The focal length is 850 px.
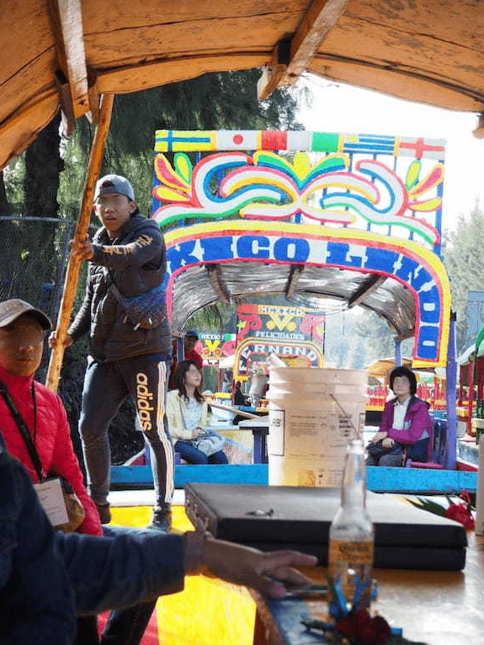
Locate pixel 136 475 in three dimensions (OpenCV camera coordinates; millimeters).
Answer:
(-1010, 1467, 8192)

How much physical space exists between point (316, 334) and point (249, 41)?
107ft

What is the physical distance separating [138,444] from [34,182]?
17.5 feet

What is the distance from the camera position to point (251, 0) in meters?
3.67

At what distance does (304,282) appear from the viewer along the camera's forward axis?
514 inches

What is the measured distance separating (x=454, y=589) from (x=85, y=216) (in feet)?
13.2

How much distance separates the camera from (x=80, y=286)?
13.5 metres

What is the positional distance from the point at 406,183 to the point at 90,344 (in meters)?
5.56

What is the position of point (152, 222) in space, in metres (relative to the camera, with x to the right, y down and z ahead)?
(-0.57, -0.63, 5.42)

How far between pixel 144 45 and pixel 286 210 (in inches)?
241

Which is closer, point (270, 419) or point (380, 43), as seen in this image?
point (270, 419)

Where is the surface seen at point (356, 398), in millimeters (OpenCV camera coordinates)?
(374, 249, 2790)

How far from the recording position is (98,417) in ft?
17.7

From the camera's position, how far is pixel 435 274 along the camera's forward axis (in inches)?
388

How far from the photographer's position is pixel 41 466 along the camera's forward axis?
319 cm

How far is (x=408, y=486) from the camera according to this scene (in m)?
8.34

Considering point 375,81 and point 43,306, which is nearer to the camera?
point 375,81

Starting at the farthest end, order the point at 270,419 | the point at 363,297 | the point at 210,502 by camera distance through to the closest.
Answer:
1. the point at 363,297
2. the point at 270,419
3. the point at 210,502

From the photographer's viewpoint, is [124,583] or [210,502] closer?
[124,583]

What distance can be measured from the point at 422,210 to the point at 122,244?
5423mm

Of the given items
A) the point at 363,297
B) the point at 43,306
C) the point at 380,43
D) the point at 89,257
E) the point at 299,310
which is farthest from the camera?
the point at 299,310

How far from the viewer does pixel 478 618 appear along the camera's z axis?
1508mm

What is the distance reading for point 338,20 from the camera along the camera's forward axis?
154 inches
